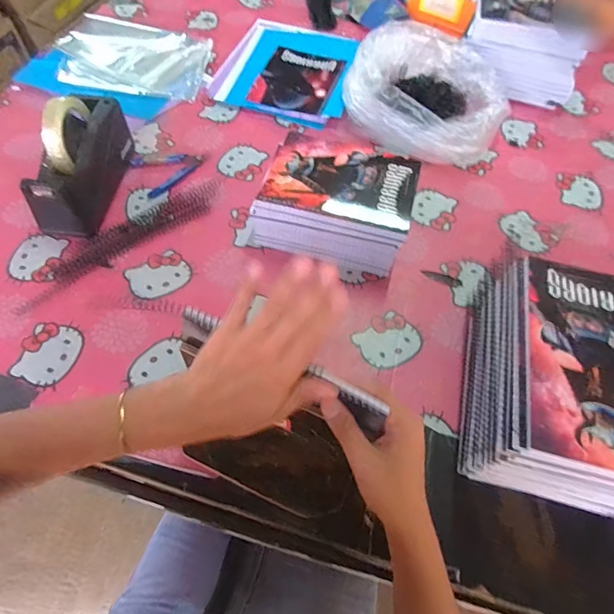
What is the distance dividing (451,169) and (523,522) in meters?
0.536

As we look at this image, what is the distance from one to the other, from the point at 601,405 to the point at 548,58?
68.6 centimetres

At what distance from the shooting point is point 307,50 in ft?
2.831

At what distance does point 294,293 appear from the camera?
0.324 m

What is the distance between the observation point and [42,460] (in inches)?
12.34

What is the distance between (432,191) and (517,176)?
15.9 cm

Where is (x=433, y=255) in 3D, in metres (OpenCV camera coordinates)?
(0.185, -0.076, 0.614)

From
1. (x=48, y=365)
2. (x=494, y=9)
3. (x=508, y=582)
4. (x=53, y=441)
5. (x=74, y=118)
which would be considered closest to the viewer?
(x=53, y=441)

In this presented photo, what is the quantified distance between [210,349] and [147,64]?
2.367 ft

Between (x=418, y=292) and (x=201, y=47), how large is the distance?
27.44 inches

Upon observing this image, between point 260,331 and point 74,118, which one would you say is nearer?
point 260,331

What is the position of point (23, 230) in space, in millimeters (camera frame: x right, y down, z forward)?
(-408, -110, 603)

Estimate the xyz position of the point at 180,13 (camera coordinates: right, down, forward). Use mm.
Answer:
(-294, -680, 971)

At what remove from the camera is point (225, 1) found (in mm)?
990

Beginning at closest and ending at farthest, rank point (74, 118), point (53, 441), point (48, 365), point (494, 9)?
point (53, 441), point (48, 365), point (74, 118), point (494, 9)

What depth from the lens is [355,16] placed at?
953 mm

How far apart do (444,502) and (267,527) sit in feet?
0.627

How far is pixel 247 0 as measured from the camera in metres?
0.986

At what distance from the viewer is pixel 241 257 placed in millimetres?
596

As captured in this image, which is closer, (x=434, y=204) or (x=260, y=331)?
(x=260, y=331)

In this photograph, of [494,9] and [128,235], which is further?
[494,9]

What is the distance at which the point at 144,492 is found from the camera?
450mm

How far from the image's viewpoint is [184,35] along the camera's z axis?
2.937ft
